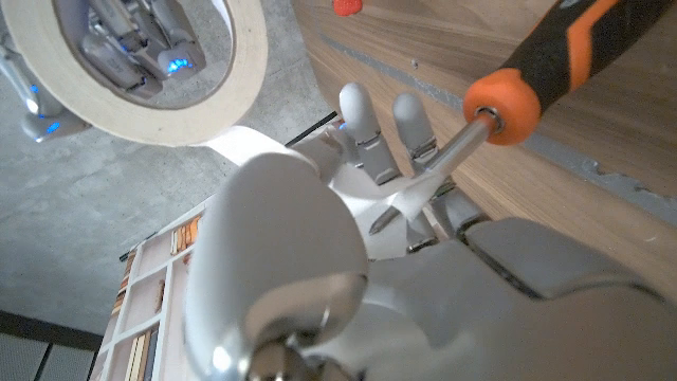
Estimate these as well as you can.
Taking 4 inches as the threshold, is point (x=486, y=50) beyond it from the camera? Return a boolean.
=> true
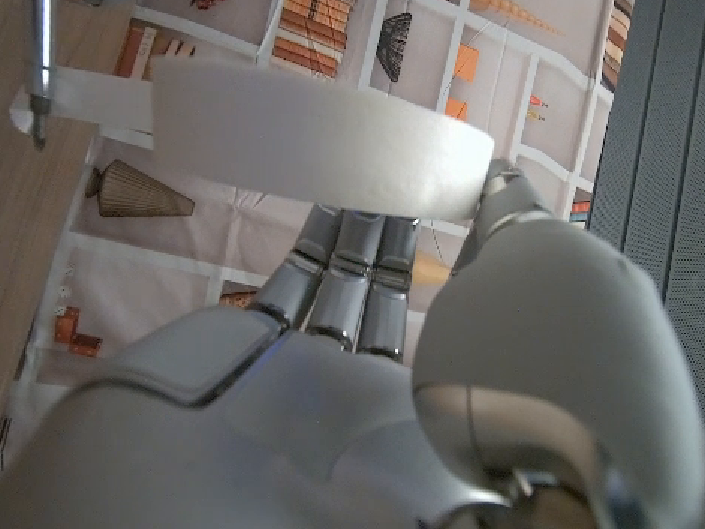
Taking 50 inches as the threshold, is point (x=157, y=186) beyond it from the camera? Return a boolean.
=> false
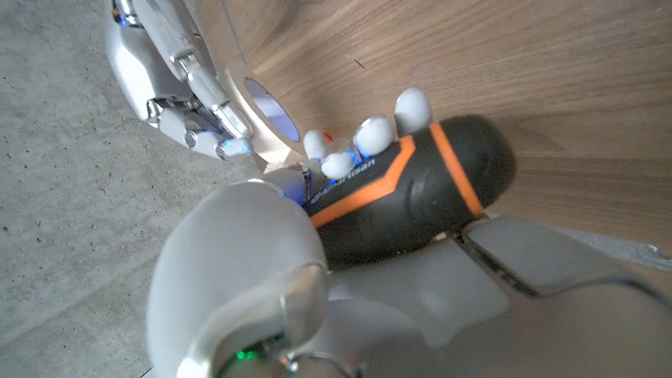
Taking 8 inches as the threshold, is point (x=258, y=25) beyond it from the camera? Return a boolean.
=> true
